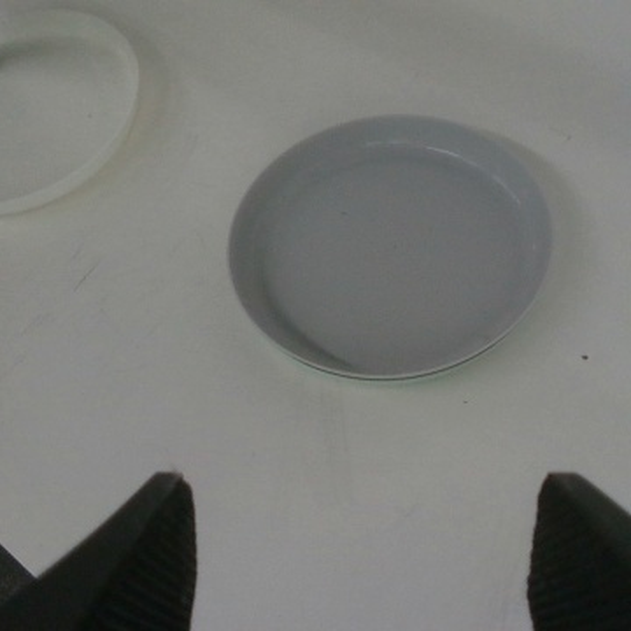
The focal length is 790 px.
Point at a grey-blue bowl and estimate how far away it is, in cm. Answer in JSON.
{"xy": [388, 244], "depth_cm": 47.0}
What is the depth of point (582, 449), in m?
0.40
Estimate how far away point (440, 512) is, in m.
0.39
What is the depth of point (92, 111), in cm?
55.7
